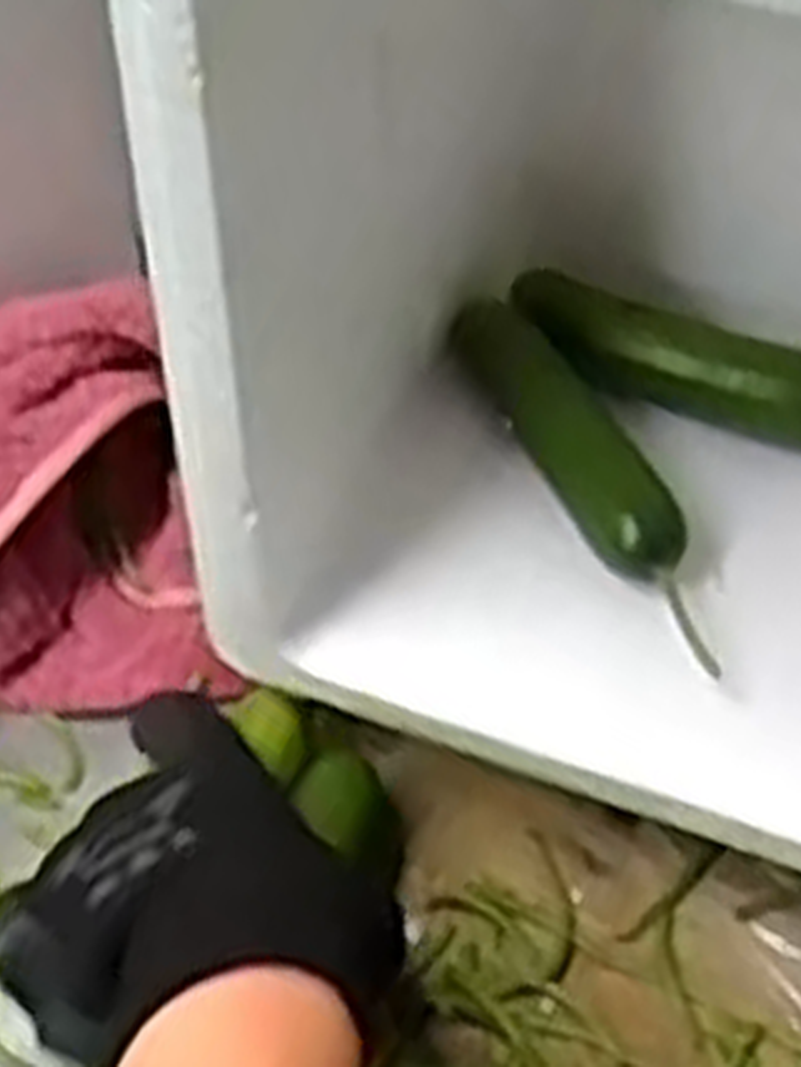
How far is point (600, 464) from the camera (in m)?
0.58
